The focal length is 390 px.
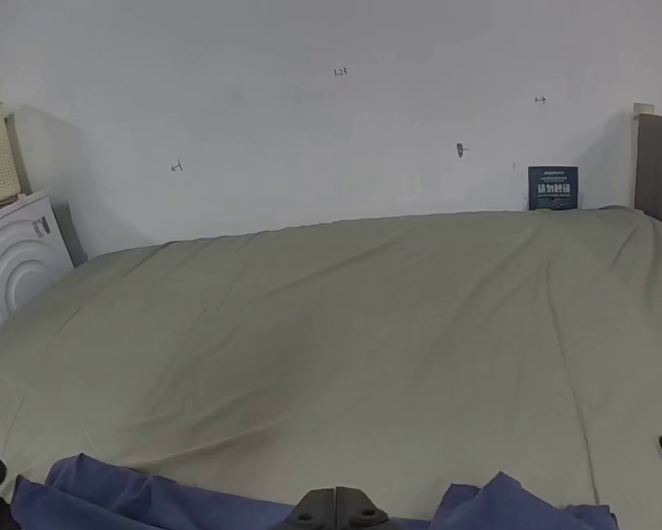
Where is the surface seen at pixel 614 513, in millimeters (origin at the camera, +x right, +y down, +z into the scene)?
(271, 220, 249)

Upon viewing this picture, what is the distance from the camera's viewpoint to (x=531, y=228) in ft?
2.969

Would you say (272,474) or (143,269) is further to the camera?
(143,269)

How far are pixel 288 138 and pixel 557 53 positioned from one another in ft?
2.970

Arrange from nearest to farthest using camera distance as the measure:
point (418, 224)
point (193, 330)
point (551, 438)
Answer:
point (551, 438), point (193, 330), point (418, 224)

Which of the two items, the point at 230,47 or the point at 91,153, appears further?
the point at 91,153

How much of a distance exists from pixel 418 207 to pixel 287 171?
0.454 m

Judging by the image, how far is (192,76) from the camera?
1216mm

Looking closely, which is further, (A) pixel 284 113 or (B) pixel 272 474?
(A) pixel 284 113

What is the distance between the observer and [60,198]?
1.507 meters

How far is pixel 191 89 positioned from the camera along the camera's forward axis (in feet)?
4.052

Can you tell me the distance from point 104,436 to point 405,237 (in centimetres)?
78.0

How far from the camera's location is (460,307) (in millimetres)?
618

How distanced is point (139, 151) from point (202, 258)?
2.024 feet

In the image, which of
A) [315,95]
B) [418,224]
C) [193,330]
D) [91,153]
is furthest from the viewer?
[91,153]

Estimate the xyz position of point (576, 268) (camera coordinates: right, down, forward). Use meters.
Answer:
(0.480, -0.010, 0.672)

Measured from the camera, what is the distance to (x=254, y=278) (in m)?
0.881

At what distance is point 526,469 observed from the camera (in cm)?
32.4

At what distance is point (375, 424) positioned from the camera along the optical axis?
1.378 feet

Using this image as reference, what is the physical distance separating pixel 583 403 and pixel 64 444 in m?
0.708

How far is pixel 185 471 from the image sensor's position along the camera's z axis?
0.384 meters

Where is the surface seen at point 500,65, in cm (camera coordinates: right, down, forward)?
(50.5, -62.7, 103.8)

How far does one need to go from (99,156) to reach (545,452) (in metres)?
1.704
